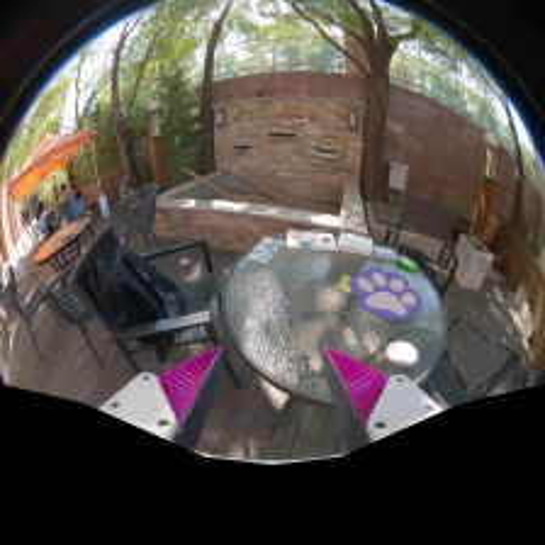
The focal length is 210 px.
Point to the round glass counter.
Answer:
(268,329)

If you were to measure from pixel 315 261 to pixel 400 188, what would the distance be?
3123 millimetres

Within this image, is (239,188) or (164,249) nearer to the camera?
(164,249)

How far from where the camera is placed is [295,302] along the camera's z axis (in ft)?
2.022

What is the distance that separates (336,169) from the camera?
118.06 inches

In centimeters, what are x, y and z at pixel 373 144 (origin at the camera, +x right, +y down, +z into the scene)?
(147.0, -185.6, 243.8)

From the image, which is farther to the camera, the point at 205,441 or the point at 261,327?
the point at 205,441

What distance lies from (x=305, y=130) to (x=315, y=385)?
342.8 centimetres

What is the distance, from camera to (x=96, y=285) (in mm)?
568

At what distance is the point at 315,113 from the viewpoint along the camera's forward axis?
8.317 feet

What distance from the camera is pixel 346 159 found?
284.7 cm

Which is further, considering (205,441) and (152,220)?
(152,220)

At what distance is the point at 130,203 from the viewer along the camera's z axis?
189.3 cm

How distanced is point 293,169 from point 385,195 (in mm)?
1656

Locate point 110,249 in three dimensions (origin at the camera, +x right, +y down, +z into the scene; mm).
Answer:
(-743, -103, 759)

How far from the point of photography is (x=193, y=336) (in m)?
0.839

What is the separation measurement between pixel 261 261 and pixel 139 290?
0.474m

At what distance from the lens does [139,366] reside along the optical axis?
1.096m
